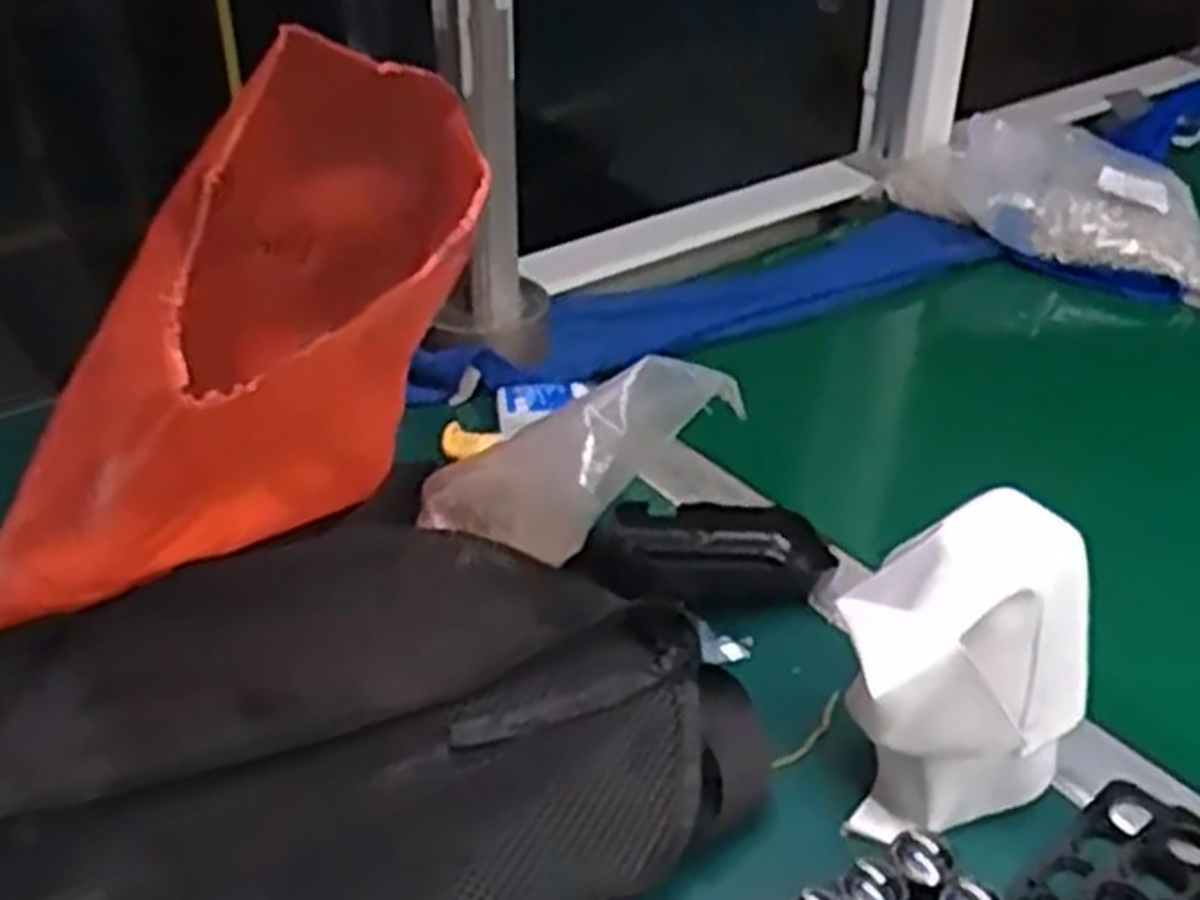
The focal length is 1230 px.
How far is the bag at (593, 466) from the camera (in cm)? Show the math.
Endpoints: (426, 528), (717, 369)
Real span ≈ 15.5 cm
Span in the image = √((717 − 426)² + (528 − 369)²) = 332 px
Depth = focal length × real span ÷ span in the image = 1230 × 15.5 ÷ 332 = 57.4 cm
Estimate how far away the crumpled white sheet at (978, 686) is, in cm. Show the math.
Endpoints: (964, 503), (962, 825)
Real span ≈ 12.6 cm
Span in the image = √((964 − 962)² + (825 − 503)²) = 322 px
Depth = focal length × real span ÷ span in the image = 1230 × 12.6 ÷ 322 = 48.1 cm
